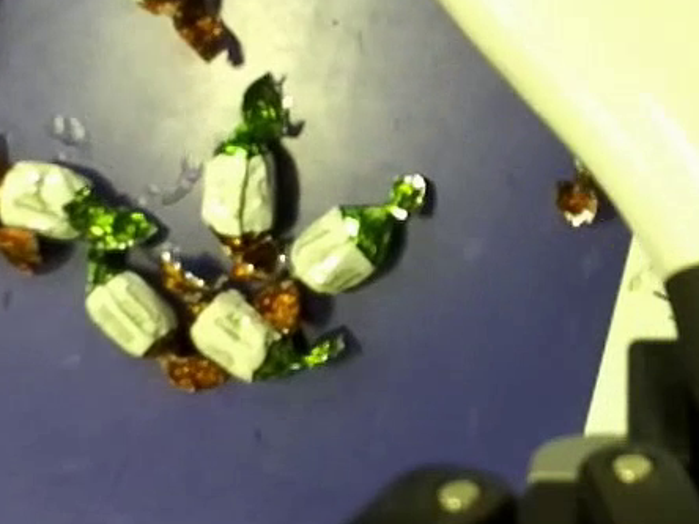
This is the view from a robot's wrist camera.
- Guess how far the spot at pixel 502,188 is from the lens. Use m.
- about 0.328 m
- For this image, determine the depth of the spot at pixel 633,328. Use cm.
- about 31.9 cm
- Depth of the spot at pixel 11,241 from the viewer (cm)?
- about 35.8 cm
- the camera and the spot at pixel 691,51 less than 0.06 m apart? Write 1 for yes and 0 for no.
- 0
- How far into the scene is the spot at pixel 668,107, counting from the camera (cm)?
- about 14.2 cm
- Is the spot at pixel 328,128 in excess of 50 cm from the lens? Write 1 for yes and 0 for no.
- 0
